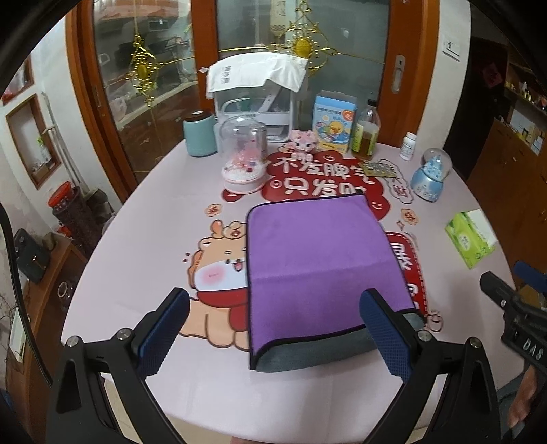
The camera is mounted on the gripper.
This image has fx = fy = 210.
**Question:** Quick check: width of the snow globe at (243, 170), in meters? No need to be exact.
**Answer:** around 0.09 m

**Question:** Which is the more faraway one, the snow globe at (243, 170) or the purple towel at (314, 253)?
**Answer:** the snow globe

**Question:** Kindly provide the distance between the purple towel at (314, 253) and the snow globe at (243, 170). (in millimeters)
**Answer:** around 249 mm

